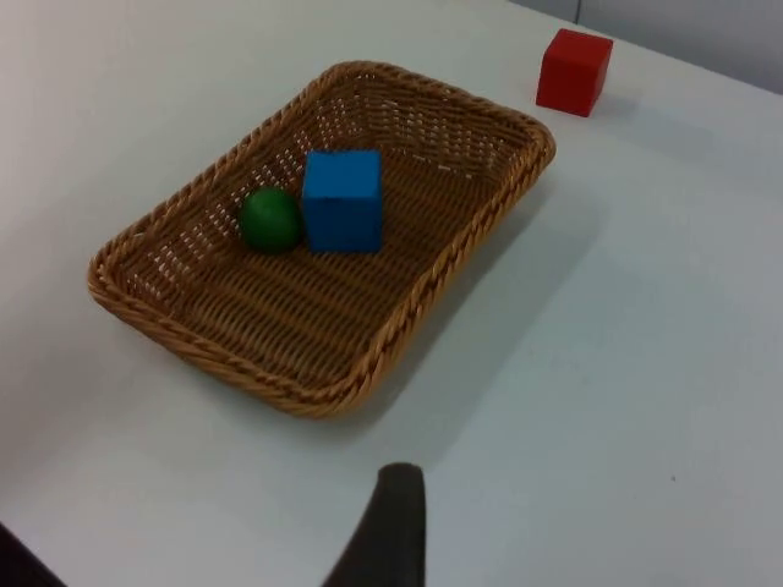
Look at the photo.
<question>Need depth of the blue cube near (340,195) from the camera.</question>
<answer>I'd say 485 mm.</answer>
<question>94 mm of clearance, enough for the blue cube near (340,195)? Return a boolean.</question>
<answer>True</answer>
<question>Which one is closer to the lens, the wicker basket near (302,329) or the red cube near (575,64), in this image?</question>
<answer>The closer one is the wicker basket.</answer>
